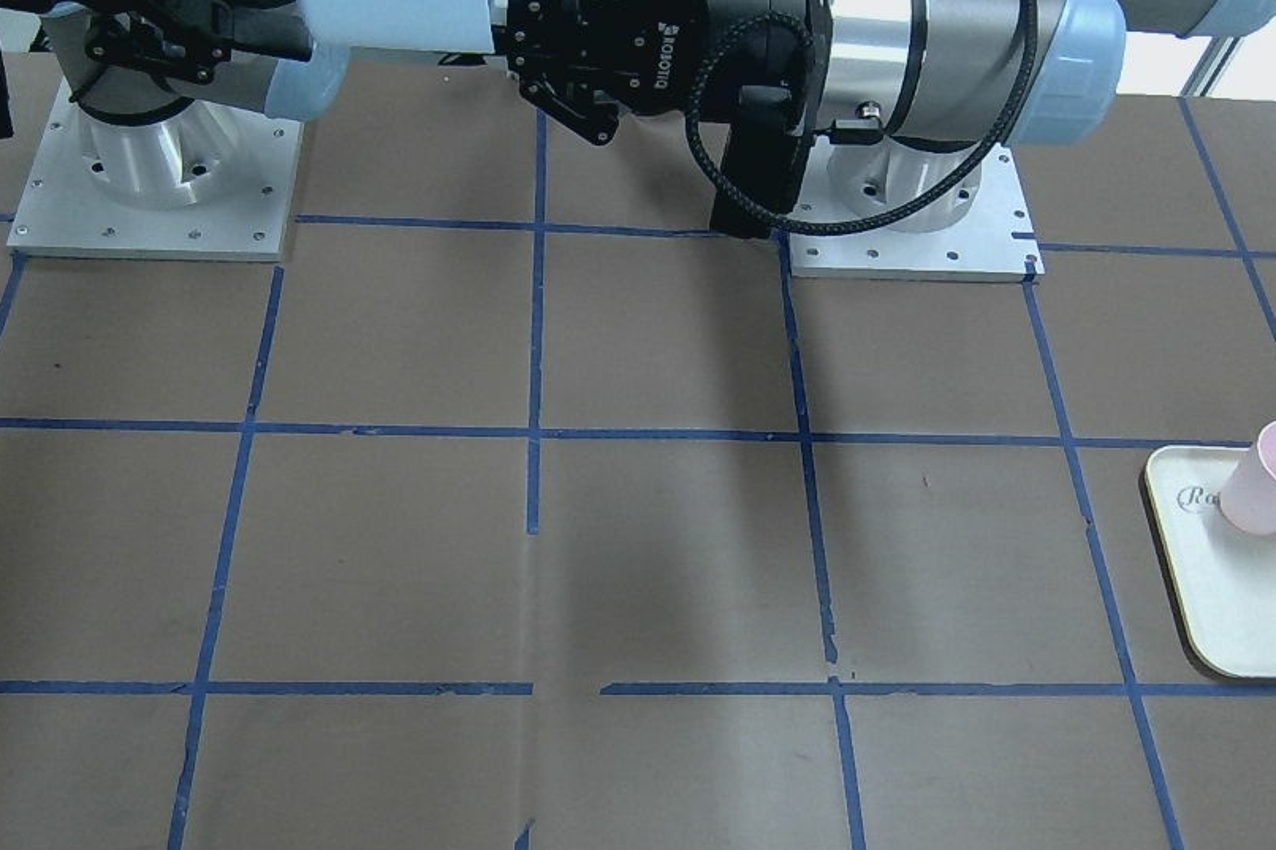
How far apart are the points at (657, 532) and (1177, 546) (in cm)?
44.3
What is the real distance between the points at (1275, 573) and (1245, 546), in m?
0.032
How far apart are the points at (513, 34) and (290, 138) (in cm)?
66.9
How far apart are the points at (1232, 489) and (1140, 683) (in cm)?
19.3
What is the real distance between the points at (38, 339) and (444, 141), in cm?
44.1
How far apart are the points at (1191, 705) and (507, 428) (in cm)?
60.5
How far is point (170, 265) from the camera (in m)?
1.042
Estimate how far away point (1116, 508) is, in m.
0.955
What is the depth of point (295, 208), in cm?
108.7
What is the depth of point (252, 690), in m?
0.837
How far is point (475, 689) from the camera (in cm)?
85.2
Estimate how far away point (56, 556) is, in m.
0.892
